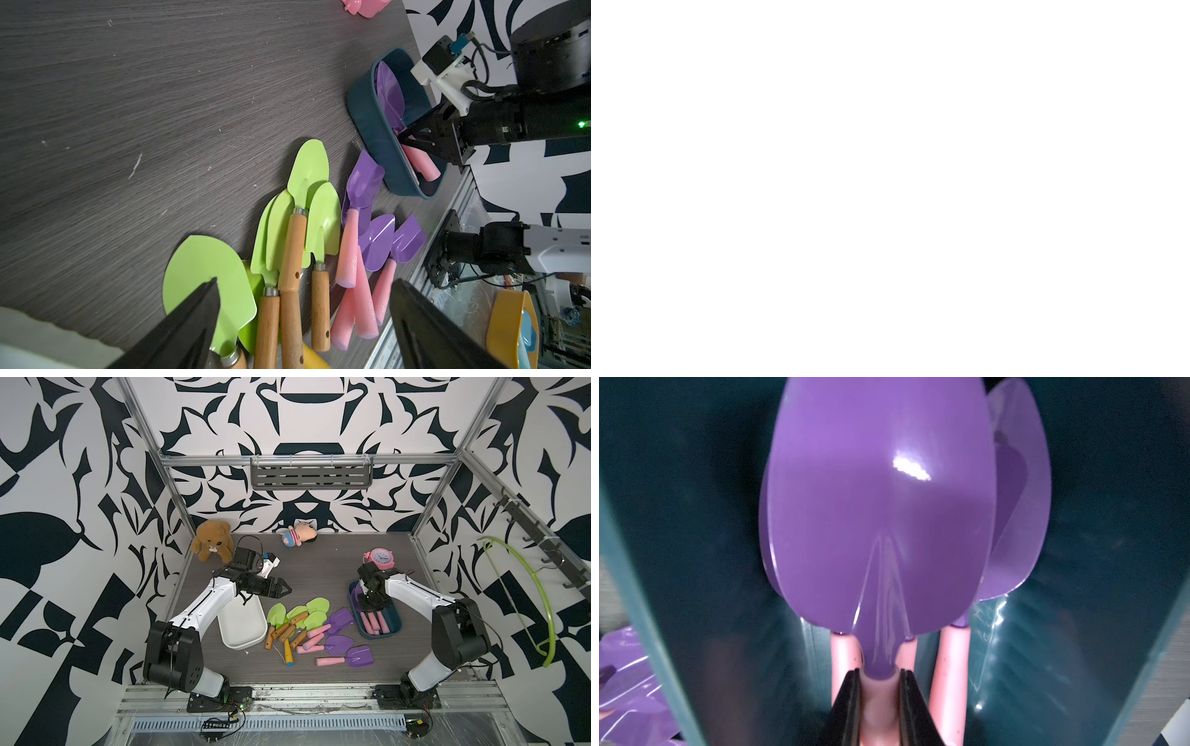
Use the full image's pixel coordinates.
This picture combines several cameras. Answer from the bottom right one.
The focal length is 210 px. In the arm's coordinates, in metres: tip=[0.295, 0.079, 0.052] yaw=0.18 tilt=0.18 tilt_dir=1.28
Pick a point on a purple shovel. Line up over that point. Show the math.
Purple shovel: pixel (880, 505)
Where the gripper would land: (885, 680)
Gap right in the image ≈ -0.003 m
Gap up in the image ≈ 0.074 m
Image right, in the arm's axes = (cos(yaw), sin(yaw)) = (cos(0.18), sin(0.18)) = (0.984, 0.179)
Image up, in the arm's axes = (-sin(yaw), cos(yaw)) = (-0.179, 0.984)
Move = gap right · image right + gap up · image up = -0.003 · (0.984, 0.179) + 0.074 · (-0.179, 0.984) = (-0.016, 0.072) m
Goal = tip + move = (0.295, 0.079) + (-0.016, 0.072) = (0.279, 0.151) m
Length of the move = √((-0.016)² + 0.072²) = 0.074 m
Lined up before the move (within 0.02 m)? 0.074 ≥ 0.02, so no
